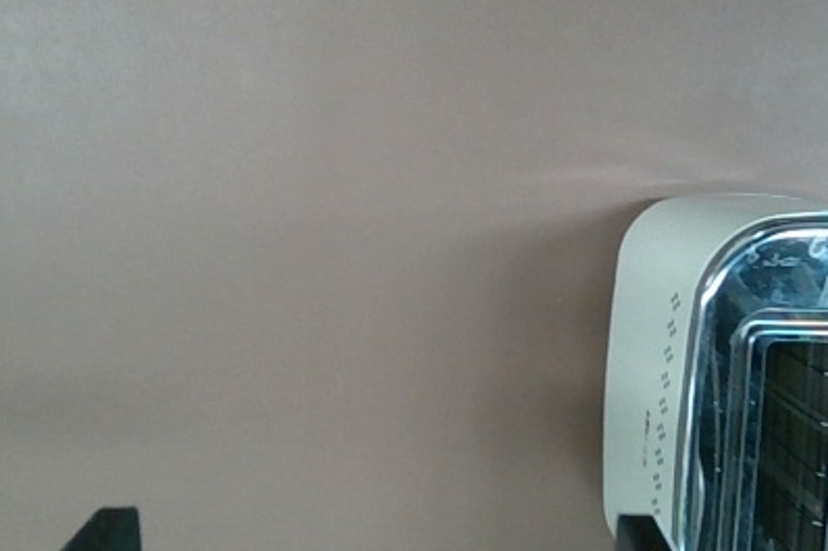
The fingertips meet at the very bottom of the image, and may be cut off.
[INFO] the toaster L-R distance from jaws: Right 194 mm.
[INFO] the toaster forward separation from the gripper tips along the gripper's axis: 222 mm.
